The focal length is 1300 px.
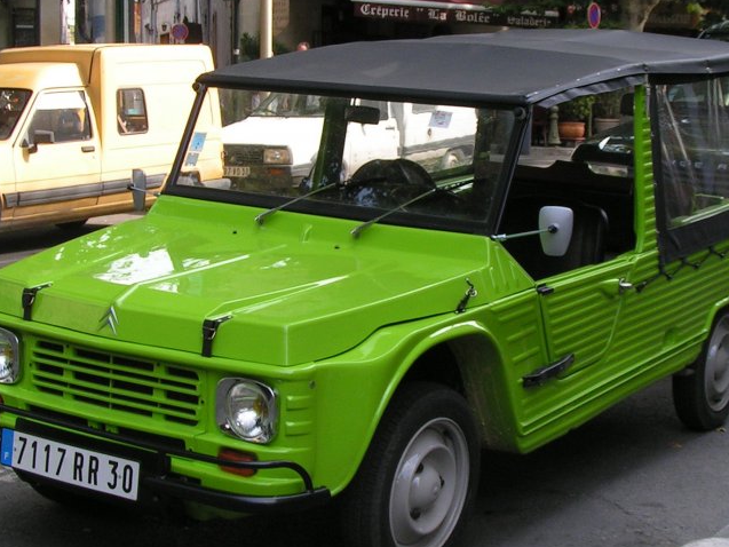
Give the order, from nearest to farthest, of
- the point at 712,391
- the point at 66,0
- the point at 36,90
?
1. the point at 712,391
2. the point at 36,90
3. the point at 66,0

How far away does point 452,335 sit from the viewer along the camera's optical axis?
4.53 m

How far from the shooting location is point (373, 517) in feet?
14.2

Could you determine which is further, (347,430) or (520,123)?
(520,123)

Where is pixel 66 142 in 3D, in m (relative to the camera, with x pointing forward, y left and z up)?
(13.14, 3.01, 1.33)

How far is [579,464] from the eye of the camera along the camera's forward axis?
6257 millimetres

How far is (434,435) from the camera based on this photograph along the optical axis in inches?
182

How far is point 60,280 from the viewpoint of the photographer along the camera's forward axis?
4659 mm

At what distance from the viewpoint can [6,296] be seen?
4705 millimetres

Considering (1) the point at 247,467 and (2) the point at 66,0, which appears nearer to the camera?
(1) the point at 247,467

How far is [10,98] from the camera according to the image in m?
12.9

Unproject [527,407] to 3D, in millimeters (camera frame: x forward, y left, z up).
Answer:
(5009, -628, -520)

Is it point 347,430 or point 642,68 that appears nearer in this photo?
point 347,430

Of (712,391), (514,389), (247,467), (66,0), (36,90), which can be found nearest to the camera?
(247,467)

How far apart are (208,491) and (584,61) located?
2.61 meters

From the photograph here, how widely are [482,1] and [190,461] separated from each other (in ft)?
83.7

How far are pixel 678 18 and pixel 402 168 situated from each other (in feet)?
99.1

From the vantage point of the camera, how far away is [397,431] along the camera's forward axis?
436 cm

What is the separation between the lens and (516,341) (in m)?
4.91

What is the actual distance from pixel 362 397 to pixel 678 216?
254 cm

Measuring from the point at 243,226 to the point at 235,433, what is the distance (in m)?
1.52

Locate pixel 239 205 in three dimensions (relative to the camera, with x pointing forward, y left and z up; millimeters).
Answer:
(5548, 534, 291)

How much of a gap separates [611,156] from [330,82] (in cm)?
188
